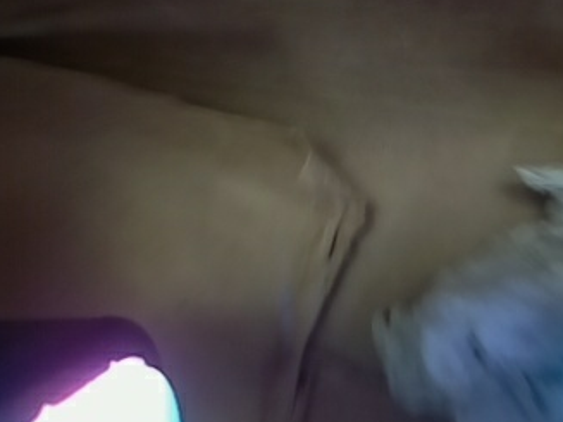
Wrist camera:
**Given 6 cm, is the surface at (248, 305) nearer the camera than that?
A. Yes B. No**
B.

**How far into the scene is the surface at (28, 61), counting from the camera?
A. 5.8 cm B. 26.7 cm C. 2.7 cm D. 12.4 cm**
D.

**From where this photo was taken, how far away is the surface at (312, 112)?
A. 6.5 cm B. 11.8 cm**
B.

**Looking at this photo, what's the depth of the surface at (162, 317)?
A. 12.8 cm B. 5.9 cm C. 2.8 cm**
A.

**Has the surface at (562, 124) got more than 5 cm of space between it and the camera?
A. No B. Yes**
B.

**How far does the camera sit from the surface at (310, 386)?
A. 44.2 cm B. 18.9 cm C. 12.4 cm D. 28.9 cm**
C.

